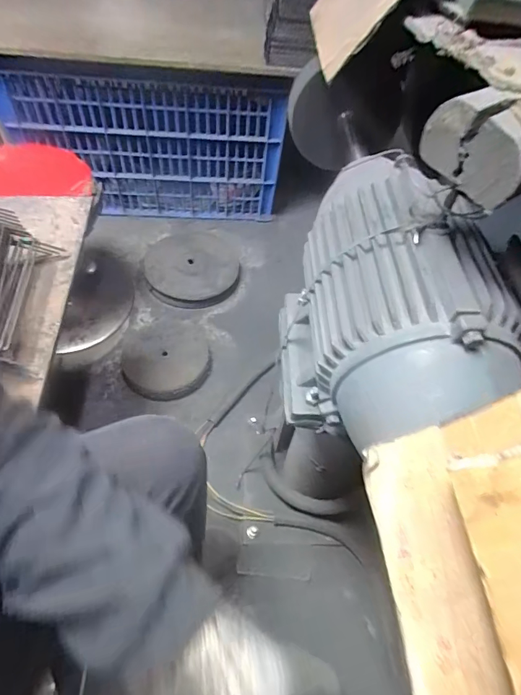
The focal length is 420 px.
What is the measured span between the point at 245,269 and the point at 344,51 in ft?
2.748

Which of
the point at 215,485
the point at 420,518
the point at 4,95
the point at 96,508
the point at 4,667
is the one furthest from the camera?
the point at 4,95

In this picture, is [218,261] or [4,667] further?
[218,261]

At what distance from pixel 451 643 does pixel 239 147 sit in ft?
4.536

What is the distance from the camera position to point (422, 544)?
0.754ft

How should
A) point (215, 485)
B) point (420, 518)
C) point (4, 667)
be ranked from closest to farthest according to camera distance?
point (420, 518), point (4, 667), point (215, 485)

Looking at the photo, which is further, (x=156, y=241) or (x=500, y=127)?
(x=156, y=241)

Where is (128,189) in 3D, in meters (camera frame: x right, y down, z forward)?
(-0.443, -0.531, 1.404)

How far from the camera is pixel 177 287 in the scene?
1.274m

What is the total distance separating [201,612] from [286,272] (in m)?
1.170

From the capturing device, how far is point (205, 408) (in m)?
1.034

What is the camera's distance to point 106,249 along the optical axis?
1.366 m

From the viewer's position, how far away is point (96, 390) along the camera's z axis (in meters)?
1.026

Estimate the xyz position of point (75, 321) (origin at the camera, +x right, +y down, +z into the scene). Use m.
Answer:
(-0.499, -0.069, 1.126)

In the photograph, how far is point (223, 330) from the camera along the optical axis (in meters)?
1.203

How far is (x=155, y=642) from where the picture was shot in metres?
0.253

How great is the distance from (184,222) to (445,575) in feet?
4.650

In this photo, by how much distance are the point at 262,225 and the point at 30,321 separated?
1.101 meters

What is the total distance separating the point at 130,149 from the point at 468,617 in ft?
4.593

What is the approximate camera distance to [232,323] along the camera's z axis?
1.233m

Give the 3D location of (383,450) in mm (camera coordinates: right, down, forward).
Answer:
(76, 64, 260)

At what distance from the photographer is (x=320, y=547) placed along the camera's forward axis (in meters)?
0.881

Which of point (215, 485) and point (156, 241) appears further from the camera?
point (156, 241)
